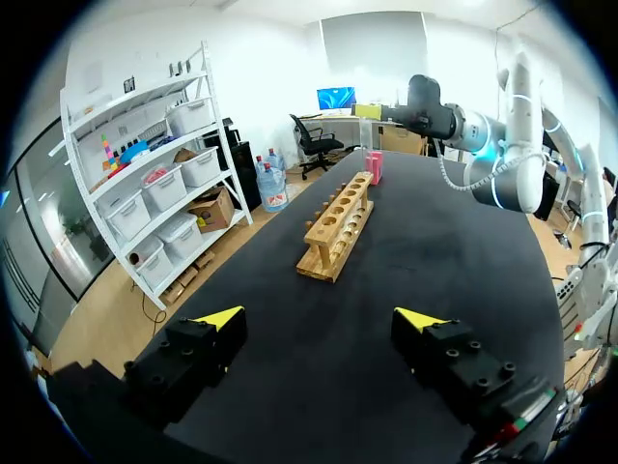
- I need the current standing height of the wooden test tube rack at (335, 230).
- 0.086 m
